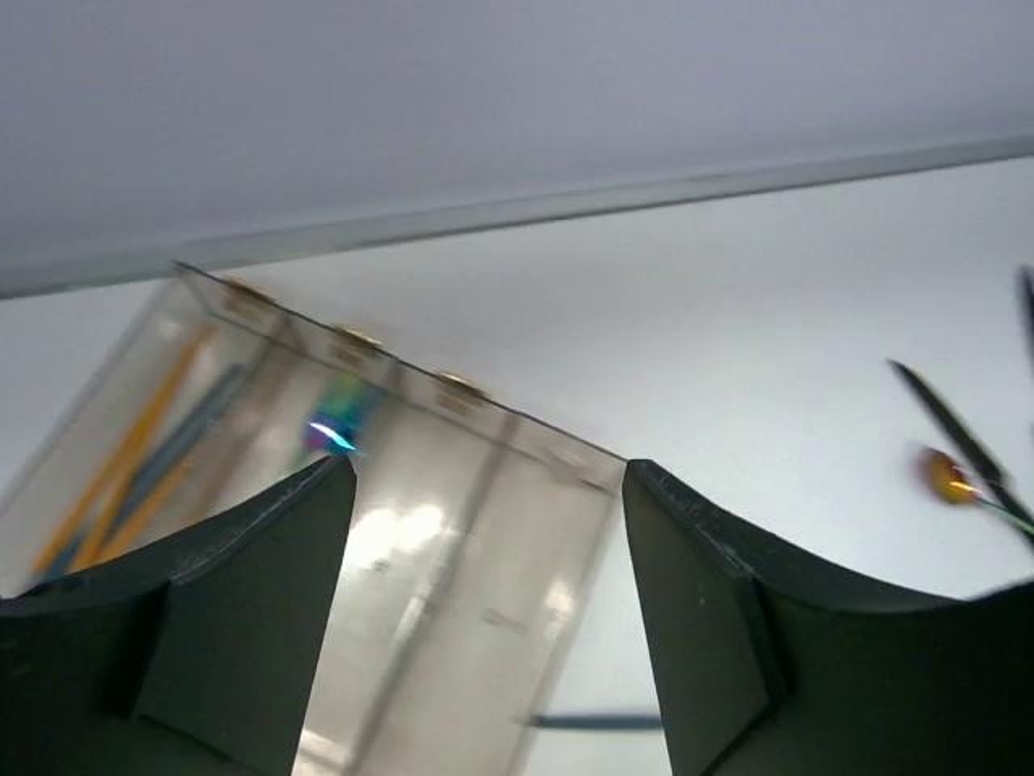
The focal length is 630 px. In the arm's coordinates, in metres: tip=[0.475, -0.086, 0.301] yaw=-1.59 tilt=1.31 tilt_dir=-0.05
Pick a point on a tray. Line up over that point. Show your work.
Tray: at (533, 469)
Where the gripper would land: (447, 603)
Offset right in the picture ≈ 0.055 m
Offset up in the picture ≈ 0.090 m
Picture right, in the arm's axes = (cos(yaw), sin(yaw)) = (cos(-1.59), sin(-1.59)) = (-0.019, -1.000)
Picture up, in the arm's axes = (-sin(yaw), cos(yaw)) = (1.000, -0.019)
Move = offset right · picture right + offset up · picture up = 0.055 · (-0.019, -1.000) + 0.090 · (1.000, -0.019) = (0.089, -0.057) m
Goal = tip + move = (0.475, -0.086) + (0.089, -0.057) = (0.564, -0.143) m
Length of the move = √(0.089² + (-0.057)²) = 0.106 m
Lined up before the move (within 0.02 m)? 0.106 ≥ 0.02, so no
